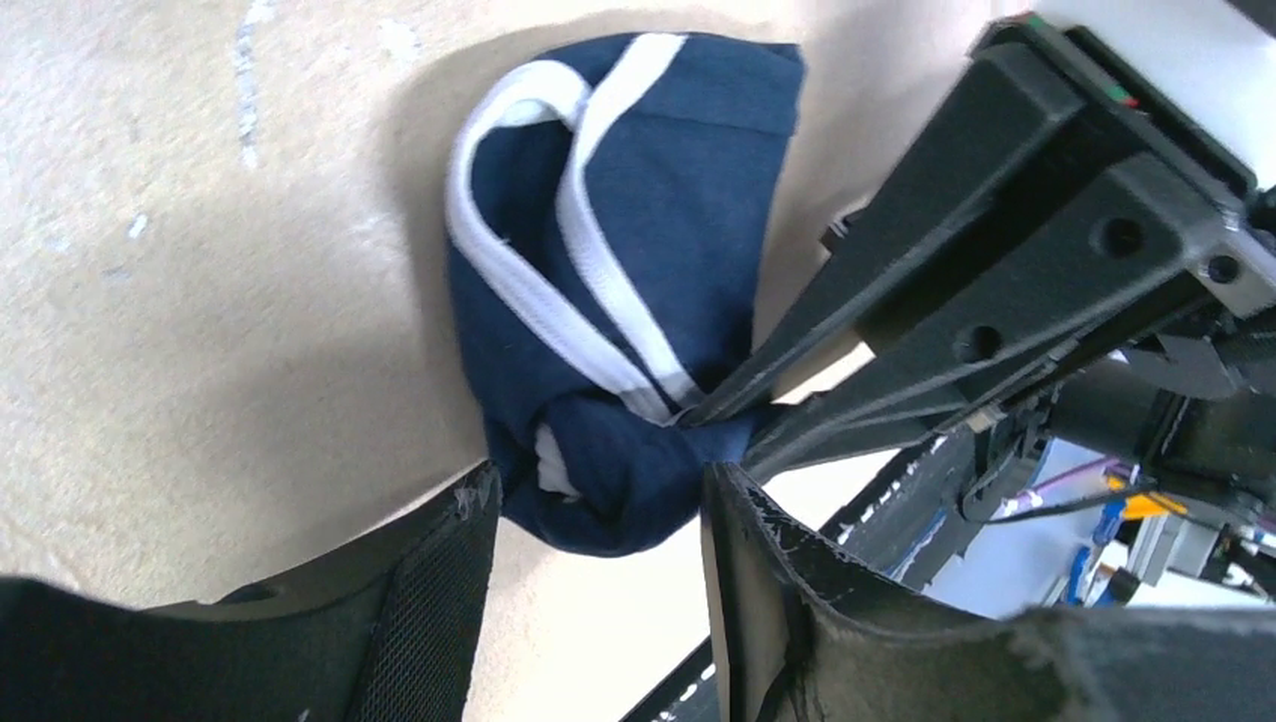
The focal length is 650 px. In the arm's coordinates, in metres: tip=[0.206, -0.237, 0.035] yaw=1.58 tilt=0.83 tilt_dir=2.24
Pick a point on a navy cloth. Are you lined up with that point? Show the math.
Navy cloth: at (683, 166)
Going straight down, the gripper lands at: (610, 474)
Error right in the picture ≈ 0.034 m
Error up in the picture ≈ 0.066 m
Picture right, in the arm's axes = (cos(yaw), sin(yaw)) = (cos(1.58), sin(1.58)) = (-0.009, 1.000)
Picture up, in the arm's axes = (-sin(yaw), cos(yaw)) = (-1.000, -0.009)
Move = error right × picture right + error up × picture up = 0.034 × (-0.009, 1.000) + 0.066 × (-1.000, -0.009) = (-0.066, 0.033) m
Target = tip + move = (0.206, -0.237) + (-0.066, 0.033) = (0.140, -0.204) m
Distance to move = √((-0.066)² + 0.033²) = 0.074 m
Lined up (within 0.02 m)? 0.074 ≥ 0.02, so no
